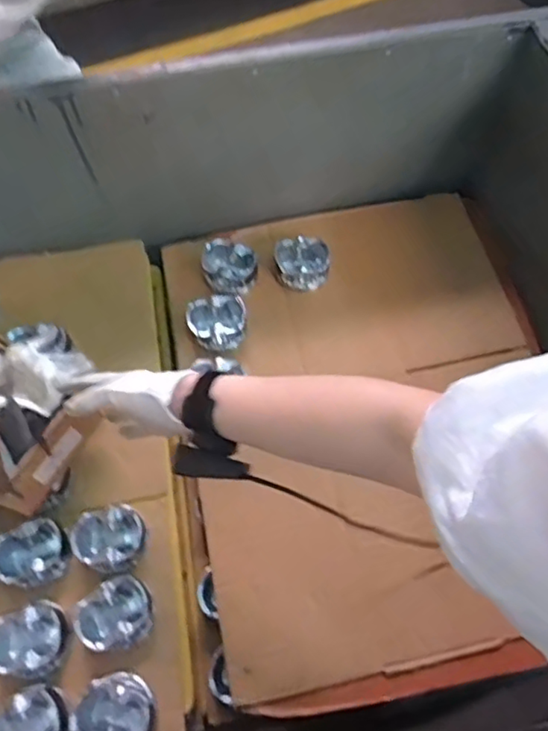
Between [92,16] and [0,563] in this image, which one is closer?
[0,563]

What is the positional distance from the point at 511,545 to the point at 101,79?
0.660 meters

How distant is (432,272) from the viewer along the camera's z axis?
897 millimetres

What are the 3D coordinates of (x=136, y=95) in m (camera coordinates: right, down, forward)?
(-0.166, -0.328, 0.700)

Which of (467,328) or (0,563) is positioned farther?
(467,328)

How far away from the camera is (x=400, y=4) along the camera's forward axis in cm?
168.8

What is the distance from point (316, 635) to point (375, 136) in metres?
0.654

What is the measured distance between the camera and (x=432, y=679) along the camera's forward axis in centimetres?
66.2

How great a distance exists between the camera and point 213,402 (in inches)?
21.01

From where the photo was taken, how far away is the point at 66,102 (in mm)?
691

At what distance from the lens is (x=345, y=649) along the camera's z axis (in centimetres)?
69.3

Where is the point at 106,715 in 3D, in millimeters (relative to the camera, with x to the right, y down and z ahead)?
(-183, 382, 669)

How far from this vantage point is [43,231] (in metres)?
0.923

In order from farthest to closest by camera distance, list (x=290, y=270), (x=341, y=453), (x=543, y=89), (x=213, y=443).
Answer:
(x=290, y=270) → (x=543, y=89) → (x=213, y=443) → (x=341, y=453)

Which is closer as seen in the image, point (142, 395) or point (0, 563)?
point (142, 395)

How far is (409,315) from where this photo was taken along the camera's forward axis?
91.3 centimetres

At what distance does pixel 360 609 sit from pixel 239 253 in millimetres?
506

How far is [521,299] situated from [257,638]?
1.883 ft

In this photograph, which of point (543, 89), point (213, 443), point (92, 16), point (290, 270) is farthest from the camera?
point (92, 16)

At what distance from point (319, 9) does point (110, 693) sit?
1.856 m

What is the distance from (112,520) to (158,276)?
0.400 metres

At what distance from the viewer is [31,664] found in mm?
672

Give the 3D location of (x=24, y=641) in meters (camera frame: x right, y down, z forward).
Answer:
(-0.287, 0.316, 0.696)
